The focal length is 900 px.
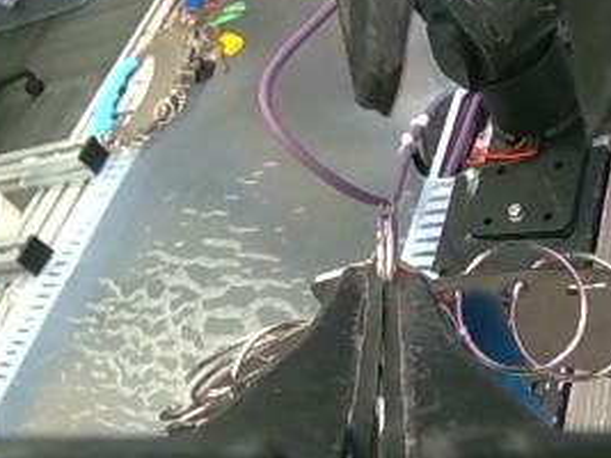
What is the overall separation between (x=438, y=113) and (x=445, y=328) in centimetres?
55.9

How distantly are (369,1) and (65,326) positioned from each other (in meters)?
0.66

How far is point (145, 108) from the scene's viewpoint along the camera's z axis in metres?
0.89

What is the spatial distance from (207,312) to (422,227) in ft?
0.57

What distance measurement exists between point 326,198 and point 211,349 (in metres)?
0.14

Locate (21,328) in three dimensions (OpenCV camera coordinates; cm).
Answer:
(-23.6, 8.2, 78.7)

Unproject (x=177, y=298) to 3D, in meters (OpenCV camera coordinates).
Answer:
(-0.094, 0.051, 0.692)

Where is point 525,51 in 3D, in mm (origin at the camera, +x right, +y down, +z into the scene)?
(130, -105, 516)

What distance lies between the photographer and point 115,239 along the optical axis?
2.598 feet

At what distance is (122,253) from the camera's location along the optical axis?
0.77m

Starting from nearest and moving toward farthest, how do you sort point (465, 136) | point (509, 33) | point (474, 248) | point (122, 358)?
1. point (509, 33)
2. point (474, 248)
3. point (465, 136)
4. point (122, 358)

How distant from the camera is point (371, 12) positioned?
13.7 centimetres

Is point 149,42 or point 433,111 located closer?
point 433,111

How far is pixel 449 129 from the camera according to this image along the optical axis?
639 millimetres

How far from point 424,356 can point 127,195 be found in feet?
2.45

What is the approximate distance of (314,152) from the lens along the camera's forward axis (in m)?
0.71

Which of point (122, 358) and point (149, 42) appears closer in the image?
point (122, 358)

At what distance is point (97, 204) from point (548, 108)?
1.485 feet

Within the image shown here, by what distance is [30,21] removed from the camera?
3697 millimetres

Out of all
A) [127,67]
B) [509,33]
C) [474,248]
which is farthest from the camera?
[127,67]

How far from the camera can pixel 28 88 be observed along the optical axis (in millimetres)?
3254

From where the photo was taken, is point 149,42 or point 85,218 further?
point 149,42

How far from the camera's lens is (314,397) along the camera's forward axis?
9.1cm
